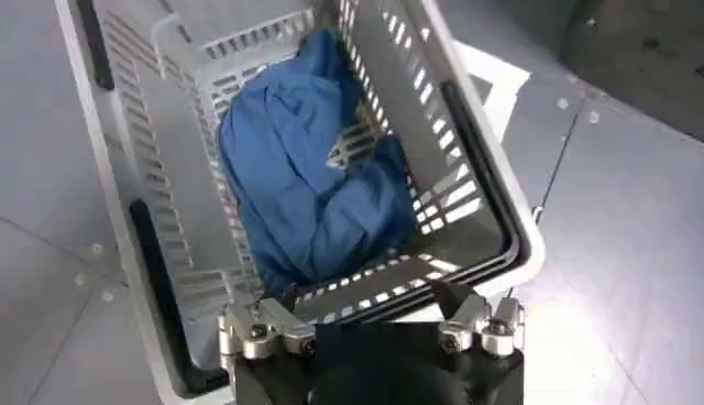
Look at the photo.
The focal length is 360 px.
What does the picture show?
A robot gripper is in front of a light grey plastic basket with a crumpled blue cloth inside, on a grey surface.

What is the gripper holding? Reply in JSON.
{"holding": null}

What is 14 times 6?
14 times 6 is 84.

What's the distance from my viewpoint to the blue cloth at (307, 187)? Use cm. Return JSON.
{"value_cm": 53.3}

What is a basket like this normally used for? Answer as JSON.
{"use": "carrying or storing items"}

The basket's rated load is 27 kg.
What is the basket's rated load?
The basket's rated load is 27 kg.

